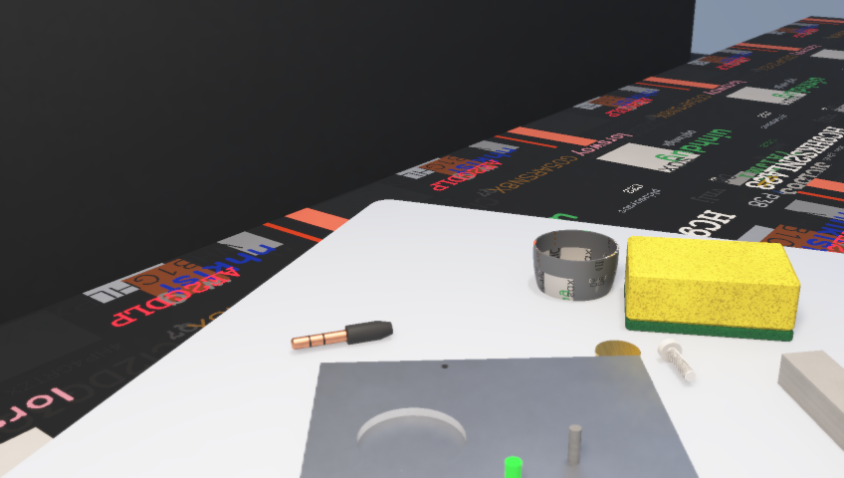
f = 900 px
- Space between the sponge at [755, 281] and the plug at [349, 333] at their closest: 0.128 metres
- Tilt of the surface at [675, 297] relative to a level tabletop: 90 deg
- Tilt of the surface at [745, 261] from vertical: 90 deg
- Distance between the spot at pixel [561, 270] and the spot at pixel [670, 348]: 0.087 metres
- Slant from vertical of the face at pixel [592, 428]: 90 deg
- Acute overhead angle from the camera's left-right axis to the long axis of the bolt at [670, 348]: 83 deg
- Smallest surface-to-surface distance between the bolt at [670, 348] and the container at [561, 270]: 0.071 metres
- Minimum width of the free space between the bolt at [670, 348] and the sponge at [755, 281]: 0.025 metres
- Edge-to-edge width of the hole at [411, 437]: 0.047 metres
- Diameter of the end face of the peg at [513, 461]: 0.007 metres
